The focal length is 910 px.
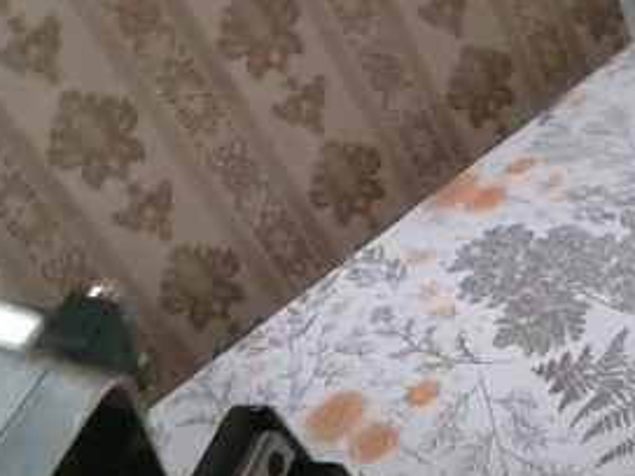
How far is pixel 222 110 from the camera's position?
0.685m

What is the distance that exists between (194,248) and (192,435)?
16.8 centimetres

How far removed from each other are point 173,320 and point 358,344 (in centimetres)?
19.3

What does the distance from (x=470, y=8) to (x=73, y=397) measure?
2.201 feet

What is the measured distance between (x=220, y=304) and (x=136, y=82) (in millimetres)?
181

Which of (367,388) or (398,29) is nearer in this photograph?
(367,388)

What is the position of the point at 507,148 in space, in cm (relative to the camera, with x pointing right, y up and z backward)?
(14.5, 6.8, -68.6)

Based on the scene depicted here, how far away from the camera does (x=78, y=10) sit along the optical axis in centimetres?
63.1

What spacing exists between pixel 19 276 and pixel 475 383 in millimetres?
344

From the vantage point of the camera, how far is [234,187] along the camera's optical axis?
70.5 cm

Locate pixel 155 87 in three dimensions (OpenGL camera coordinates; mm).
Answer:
(-113, 106, -663)

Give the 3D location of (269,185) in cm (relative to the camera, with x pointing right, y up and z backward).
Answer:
(-3.5, 4.0, -71.4)

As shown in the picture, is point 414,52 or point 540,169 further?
point 414,52

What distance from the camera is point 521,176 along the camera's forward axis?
2.100ft

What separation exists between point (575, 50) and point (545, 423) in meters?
0.452

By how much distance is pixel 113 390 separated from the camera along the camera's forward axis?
0.127 meters

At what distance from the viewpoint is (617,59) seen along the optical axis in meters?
0.714

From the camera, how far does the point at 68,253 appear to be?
2.194 feet

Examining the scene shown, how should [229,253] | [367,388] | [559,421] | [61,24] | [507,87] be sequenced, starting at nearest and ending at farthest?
1. [559,421]
2. [367,388]
3. [61,24]
4. [229,253]
5. [507,87]

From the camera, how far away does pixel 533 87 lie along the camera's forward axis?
2.572ft

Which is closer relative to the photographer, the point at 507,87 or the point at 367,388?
the point at 367,388

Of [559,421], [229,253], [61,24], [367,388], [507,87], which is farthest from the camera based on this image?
[507,87]

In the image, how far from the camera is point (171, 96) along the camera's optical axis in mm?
669
